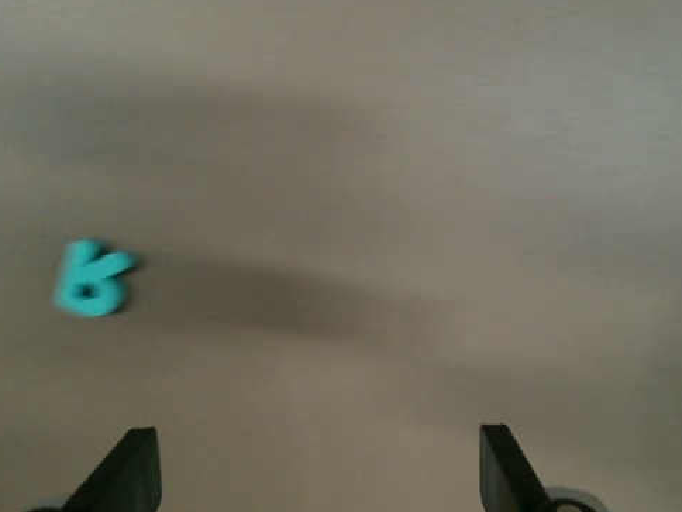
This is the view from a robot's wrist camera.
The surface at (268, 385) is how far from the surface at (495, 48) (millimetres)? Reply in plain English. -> A string stretched from the surface at (495, 48) to the surface at (268, 385) would measure 186 millimetres.
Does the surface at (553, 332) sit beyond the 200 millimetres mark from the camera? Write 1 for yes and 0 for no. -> 1
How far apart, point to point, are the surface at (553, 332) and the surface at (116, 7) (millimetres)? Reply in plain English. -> The direct distance between the surface at (553, 332) and the surface at (116, 7) works out to 243 millimetres.
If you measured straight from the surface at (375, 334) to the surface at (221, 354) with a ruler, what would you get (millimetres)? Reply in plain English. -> The 3D distance between the surface at (375, 334) and the surface at (221, 354) comes to 75 millimetres.
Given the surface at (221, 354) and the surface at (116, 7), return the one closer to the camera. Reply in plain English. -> Out of the surface at (221, 354) and the surface at (116, 7), closest to the camera is the surface at (116, 7).
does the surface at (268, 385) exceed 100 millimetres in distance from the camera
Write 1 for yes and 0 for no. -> 1
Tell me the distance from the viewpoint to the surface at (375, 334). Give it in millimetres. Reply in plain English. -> The distance from the camera to the surface at (375, 334) comes out to 259 millimetres.
